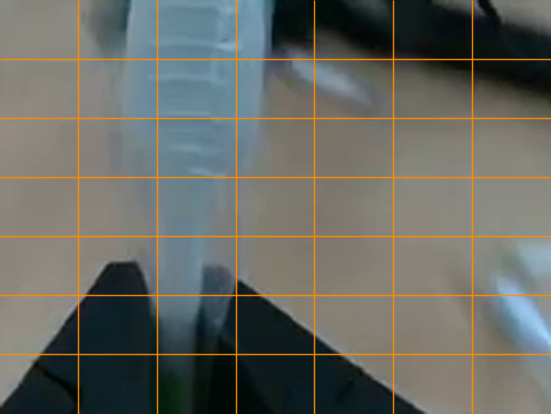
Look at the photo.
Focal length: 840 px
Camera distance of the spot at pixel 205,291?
9.7 cm
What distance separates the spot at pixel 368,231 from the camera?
49.0 cm
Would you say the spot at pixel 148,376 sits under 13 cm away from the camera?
Yes
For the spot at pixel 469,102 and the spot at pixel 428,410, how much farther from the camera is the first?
20.3 cm
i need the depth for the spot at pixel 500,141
58.4 cm
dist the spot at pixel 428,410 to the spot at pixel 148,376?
35.0 cm
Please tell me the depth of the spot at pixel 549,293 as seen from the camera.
48.6 cm
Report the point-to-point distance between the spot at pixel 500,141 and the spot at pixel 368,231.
14.3 cm
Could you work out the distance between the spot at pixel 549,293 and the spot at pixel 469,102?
17.2 cm
